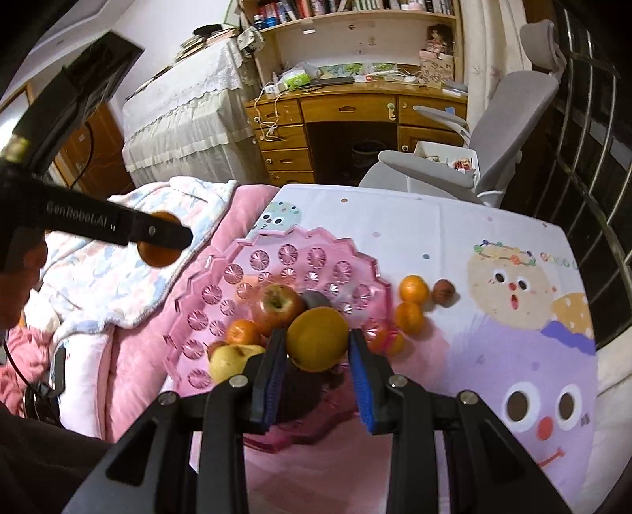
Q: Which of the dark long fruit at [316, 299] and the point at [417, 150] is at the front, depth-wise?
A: Comparing how far the dark long fruit at [316, 299] and the point at [417, 150] are from the camera, the nearer is the dark long fruit at [316, 299].
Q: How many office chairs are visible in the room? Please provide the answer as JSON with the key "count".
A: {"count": 1}
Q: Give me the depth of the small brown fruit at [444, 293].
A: The depth of the small brown fruit at [444, 293] is 11.1 in.
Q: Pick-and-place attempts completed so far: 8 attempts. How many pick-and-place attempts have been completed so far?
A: 8 attempts
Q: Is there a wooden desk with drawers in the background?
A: Yes, a wooden desk with drawers stands in the background.
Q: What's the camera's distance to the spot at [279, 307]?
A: From the lens, the spot at [279, 307] is about 11.0 in away.
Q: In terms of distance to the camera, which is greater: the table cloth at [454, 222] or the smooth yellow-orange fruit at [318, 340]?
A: Of the two, the table cloth at [454, 222] and the smooth yellow-orange fruit at [318, 340], the farther is the table cloth.
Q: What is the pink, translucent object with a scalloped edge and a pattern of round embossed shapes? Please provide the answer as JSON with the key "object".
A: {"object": "fruit bowl"}
